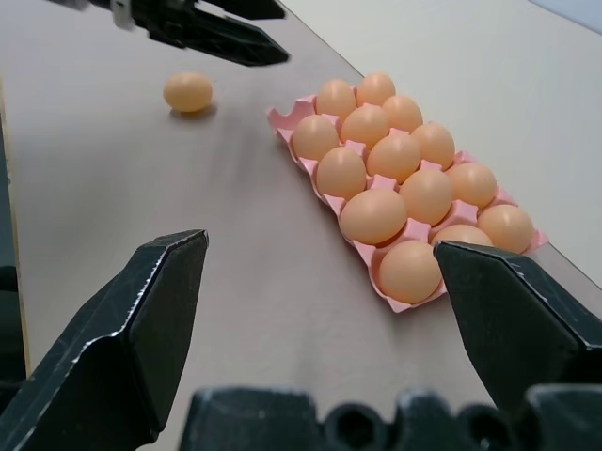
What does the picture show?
A robot gripper's view of a table with brown eggs in a pink tray, a single egg apart from them, and a second black gripper.
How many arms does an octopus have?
An octopus has eight arms.
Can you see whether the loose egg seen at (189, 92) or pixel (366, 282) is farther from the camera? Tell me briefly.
The loose egg seen at (189, 92).
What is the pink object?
An egg carton
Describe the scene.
A pale tabletop holds a pink carton filled with light brown eggs, with one more egg lying on its own nearby. Dark gripper jaws frame the bottom of the view, and another black gripper reaches in from the top left.
